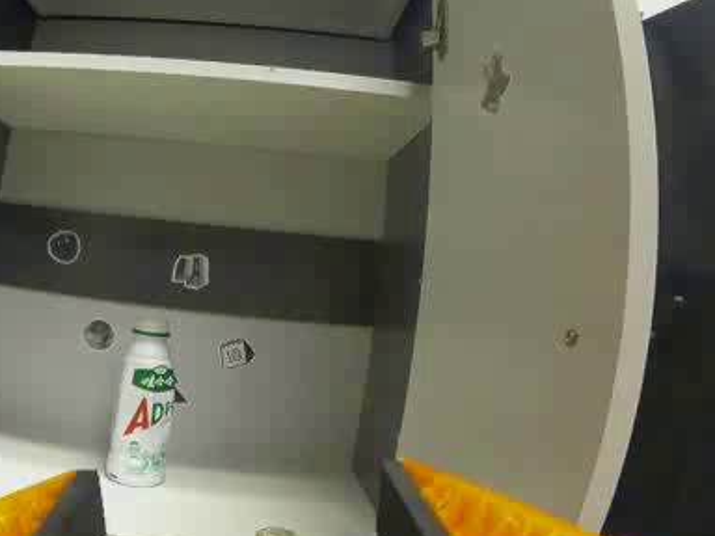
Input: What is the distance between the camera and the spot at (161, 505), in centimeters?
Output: Approximately 50.7 cm.
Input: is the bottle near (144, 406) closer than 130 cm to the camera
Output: Yes.
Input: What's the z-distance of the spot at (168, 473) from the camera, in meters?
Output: That's 0.594 m.
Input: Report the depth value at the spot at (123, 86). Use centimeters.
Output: I'd say 47.1 cm.
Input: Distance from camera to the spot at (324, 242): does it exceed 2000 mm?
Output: No.
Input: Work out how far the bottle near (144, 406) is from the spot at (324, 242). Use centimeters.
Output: Around 29.0 cm.
